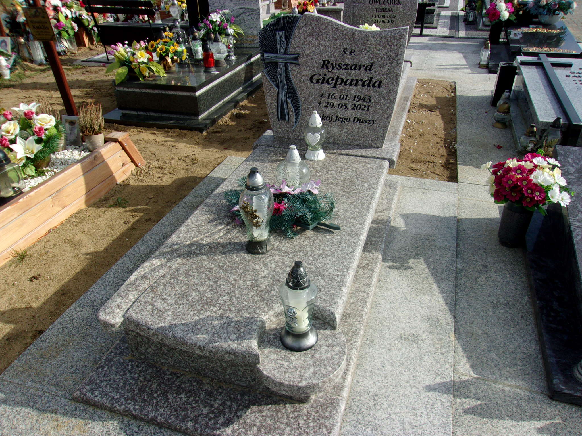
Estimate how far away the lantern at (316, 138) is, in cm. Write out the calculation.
Edge pixels: (314, 110), (314, 160)
True size ≈ 28.6 cm
Size in the image = 160 - 110 = 50 px
Focal length ≈ 450 px
Depth = focal length × true size / size in the image = 450 × 28.6 / 50 = 257.4 cm
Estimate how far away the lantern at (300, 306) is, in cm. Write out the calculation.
Edge pixels: (298, 260), (298, 351)
True size ≈ 30.0 cm
Size in the image = 351 - 260 = 91 px
Depth = focal length × true size / size in the image = 450 × 30.0 / 91 = 148.4 cm
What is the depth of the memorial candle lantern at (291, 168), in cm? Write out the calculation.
Edge pixels: (291, 145), (291, 186)
True size ≈ 20.7 cm
Size in the image = 186 - 145 = 41 px
Depth = focal length × true size / size in the image = 450 × 20.7 / 41 = 227.2 cm
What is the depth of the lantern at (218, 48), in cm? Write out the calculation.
Edge pixels: (216, 34), (224, 66)
True size ≈ 30.7 cm
Size in the image = √((224 - 216)² + (66 - 34)²) = 33 px
Depth = focal length × true size / size in the image = 450 × 30.7 / 33 = 418.6 cm
